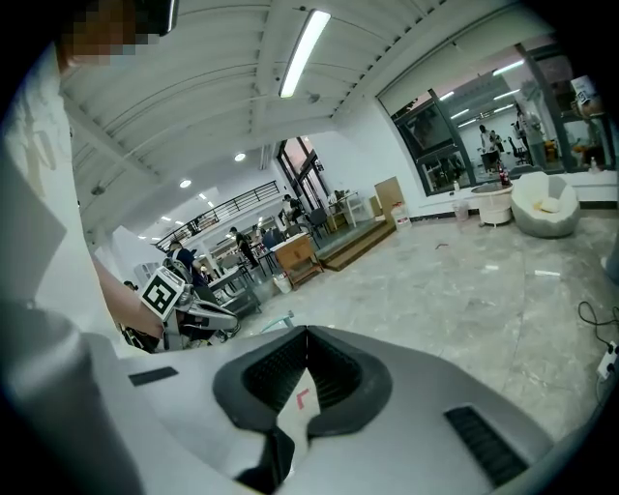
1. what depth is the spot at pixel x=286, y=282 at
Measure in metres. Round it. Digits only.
2.3
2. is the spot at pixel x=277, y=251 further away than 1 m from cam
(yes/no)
Yes.
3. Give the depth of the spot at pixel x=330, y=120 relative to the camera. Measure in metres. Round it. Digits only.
2.6
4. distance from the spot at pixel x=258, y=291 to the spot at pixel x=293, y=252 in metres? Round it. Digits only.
0.9
